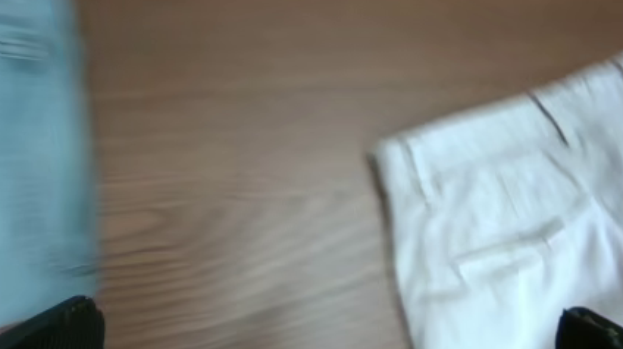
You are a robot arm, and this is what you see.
which way to nudge the arm for the beige cloth at (597, 195), left or right
Answer:
right
How far is it, along the gripper's heading, from the fingertips to the beige cloth at (597, 195)? Give it in millimetres. Digits only.
Answer:
277
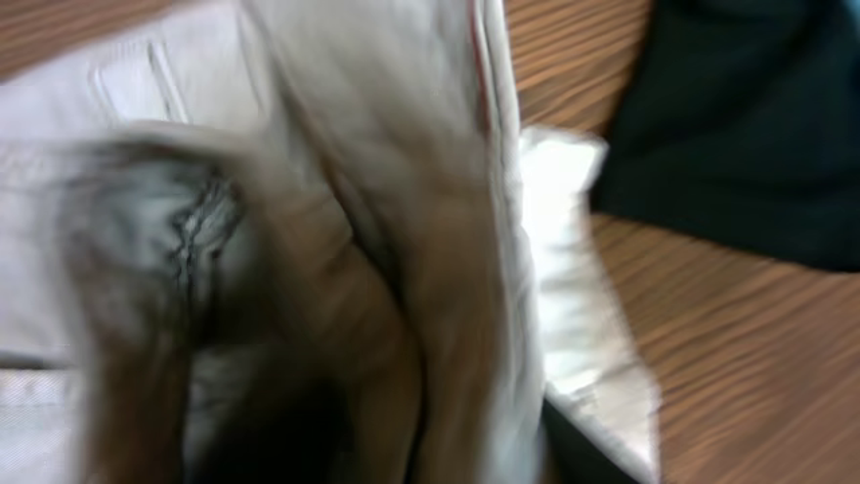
which way to nudge the arm for the beige cloth at (347, 96), left or right
Answer:
left
How far is it, along the gripper's heading, from the fingertips to the beige cloth at (347, 96)? Give it in millimetres. Digits only.
Answer:
82
